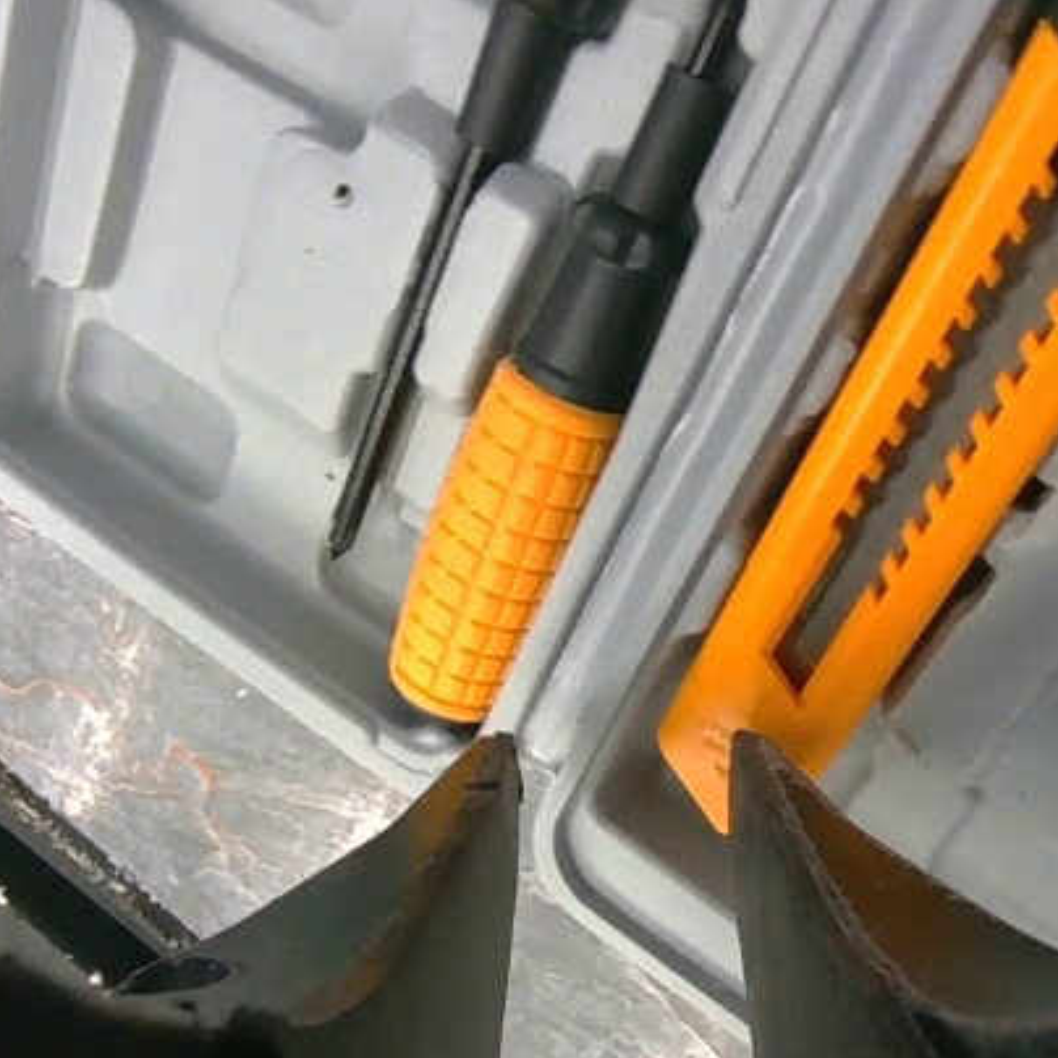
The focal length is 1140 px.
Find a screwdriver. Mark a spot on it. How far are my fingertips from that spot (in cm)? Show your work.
Where the fingertips would meet: at (624, 758), depth: about 14.9 cm
Screwdriver: at (566, 381), depth: about 14.5 cm
Ahead = object depth - fingertip depth = 14.5 - 14.9 = -0.4 cm
Right of the fingertips: about -0.7 cm
Down from the fingertips: about -4.9 cm
Straight-line distance = sqrt(ahead^2 + right^2 + down^2) = sqrt((-0.4)^2 + (-0.7)^2 + (-4.9)^2) = 5.0 cm
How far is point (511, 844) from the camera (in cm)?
12.9
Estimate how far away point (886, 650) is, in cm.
13.8
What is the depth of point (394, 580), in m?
0.18
